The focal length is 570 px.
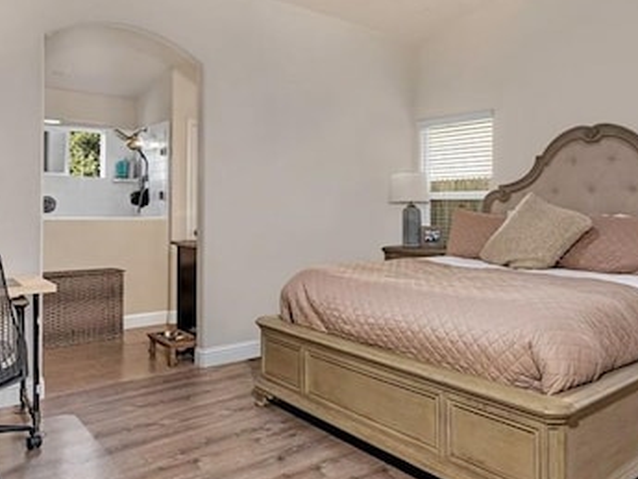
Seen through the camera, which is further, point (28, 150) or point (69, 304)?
point (69, 304)

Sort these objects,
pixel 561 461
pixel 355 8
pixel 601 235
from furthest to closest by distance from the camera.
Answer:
pixel 355 8
pixel 601 235
pixel 561 461

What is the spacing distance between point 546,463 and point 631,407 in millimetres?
585

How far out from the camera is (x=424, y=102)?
5594 mm

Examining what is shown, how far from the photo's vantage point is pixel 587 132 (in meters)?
4.14

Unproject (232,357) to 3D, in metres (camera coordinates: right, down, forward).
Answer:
(-0.65, 0.91, 4.54)

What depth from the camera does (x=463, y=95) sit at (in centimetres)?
517

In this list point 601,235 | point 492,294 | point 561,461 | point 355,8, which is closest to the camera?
point 561,461

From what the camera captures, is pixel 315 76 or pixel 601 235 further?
pixel 315 76

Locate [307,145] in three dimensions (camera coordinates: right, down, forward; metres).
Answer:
(-0.08, -0.83, 4.92)

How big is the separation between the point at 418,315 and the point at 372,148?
310 centimetres

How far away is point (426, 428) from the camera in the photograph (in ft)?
8.02

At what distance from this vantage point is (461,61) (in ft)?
17.0

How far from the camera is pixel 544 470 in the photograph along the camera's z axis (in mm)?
1961

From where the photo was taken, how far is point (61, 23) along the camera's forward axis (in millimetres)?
3721

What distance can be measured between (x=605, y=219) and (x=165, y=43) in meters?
3.34

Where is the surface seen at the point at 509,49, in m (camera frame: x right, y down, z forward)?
(1.67, -1.67, 4.72)

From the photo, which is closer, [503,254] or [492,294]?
[492,294]

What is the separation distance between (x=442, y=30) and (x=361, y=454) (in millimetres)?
4116

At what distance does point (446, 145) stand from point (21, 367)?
404 cm

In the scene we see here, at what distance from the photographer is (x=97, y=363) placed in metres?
4.55

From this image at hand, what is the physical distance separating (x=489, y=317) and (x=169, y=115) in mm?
4658

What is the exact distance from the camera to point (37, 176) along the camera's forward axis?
3.70 m
